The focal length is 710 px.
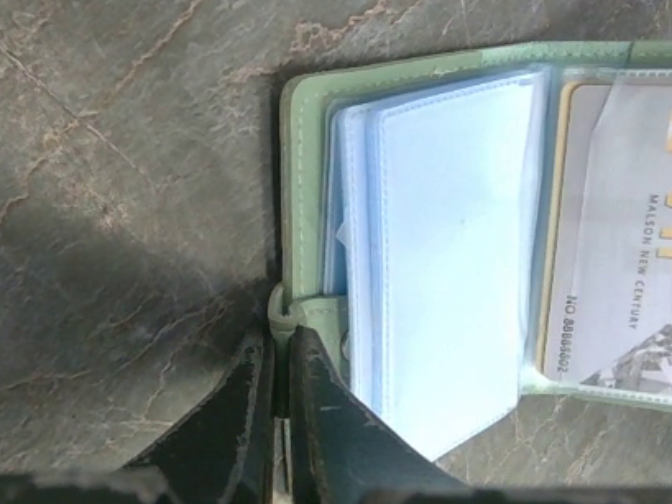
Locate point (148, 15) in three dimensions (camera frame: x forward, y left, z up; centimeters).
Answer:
(11.5, 3.1, 3.9)

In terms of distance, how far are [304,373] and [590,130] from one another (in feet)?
0.338

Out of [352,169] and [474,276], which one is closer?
[352,169]

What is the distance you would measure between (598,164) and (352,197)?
71mm

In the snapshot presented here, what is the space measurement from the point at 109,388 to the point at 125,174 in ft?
0.134

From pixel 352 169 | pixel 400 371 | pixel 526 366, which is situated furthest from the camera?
pixel 526 366

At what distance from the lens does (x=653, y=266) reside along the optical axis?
0.601ft

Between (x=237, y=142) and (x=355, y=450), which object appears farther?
(x=237, y=142)

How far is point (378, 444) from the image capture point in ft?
0.284

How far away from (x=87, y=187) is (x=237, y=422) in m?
0.050

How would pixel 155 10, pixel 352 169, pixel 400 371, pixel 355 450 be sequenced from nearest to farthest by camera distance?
pixel 355 450 < pixel 155 10 < pixel 352 169 < pixel 400 371

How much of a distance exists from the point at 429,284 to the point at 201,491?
0.331ft

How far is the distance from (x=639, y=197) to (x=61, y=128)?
135 mm

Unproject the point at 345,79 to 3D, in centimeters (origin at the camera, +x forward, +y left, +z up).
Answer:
(14.1, -0.2, 3.4)

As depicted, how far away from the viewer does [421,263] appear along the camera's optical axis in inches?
6.27

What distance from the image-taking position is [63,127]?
11.1cm

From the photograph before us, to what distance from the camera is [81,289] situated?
0.121 meters

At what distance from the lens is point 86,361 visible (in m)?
0.126

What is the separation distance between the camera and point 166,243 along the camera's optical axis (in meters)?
0.130

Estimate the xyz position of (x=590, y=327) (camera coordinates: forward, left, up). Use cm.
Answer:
(19.5, -6.8, -2.0)

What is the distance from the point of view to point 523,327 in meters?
0.197

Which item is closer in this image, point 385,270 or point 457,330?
point 385,270

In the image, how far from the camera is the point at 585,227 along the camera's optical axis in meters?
0.184
